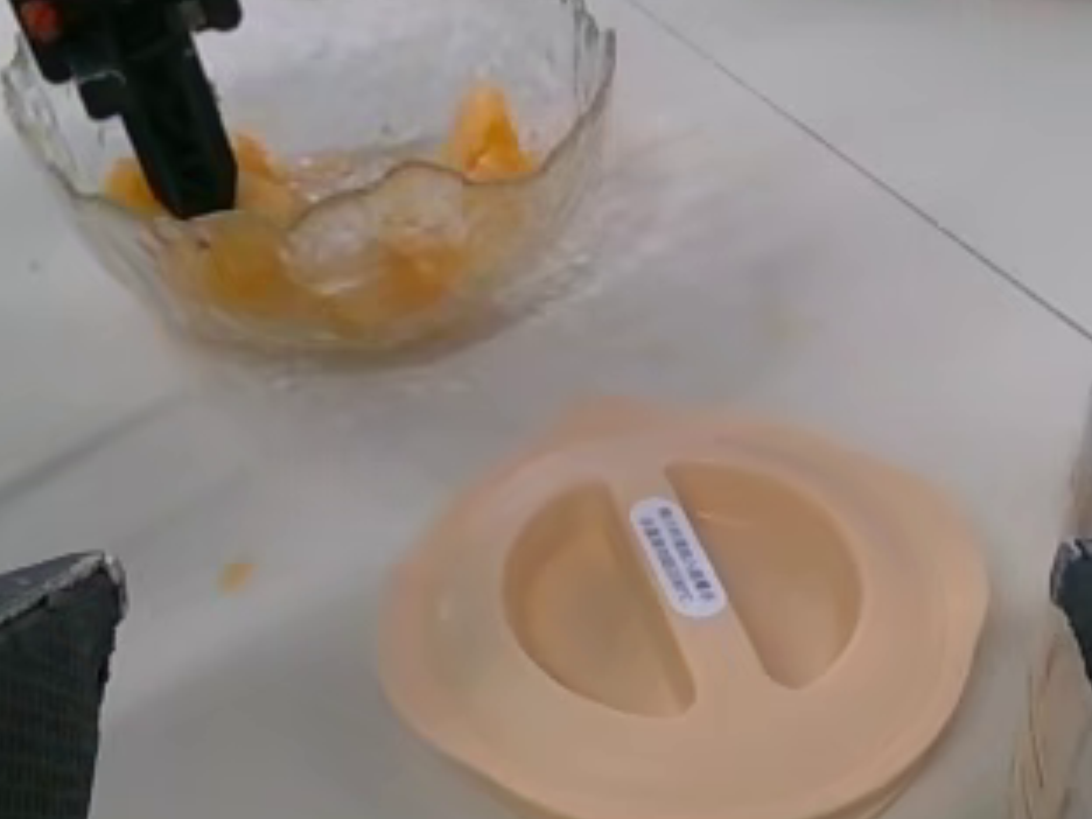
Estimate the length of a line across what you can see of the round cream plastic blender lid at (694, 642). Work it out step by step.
Real size ≈ 12.4 cm
Edge pixels: (428, 536), (932, 738)
Size in the image = √((932 − 428)² + (738 − 536)²) = 543 px
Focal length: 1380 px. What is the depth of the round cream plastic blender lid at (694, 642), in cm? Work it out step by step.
Distance = focal length × real size / size in the image = 1380 × 12.4 / 543 = 31.5 cm
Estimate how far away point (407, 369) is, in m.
0.422
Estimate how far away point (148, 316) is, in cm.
45.5
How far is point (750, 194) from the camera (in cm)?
48.0
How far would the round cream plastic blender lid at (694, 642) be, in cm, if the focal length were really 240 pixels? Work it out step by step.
Distance = focal length × real size / size in the image = 240 × 12.4 / 543 = 5.5 cm
